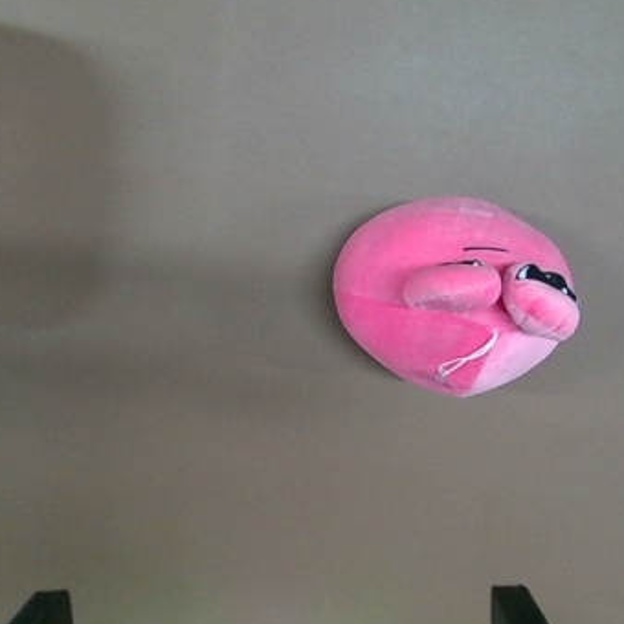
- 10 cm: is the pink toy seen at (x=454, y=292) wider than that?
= Yep
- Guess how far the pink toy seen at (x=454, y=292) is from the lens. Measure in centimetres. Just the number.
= 44.3
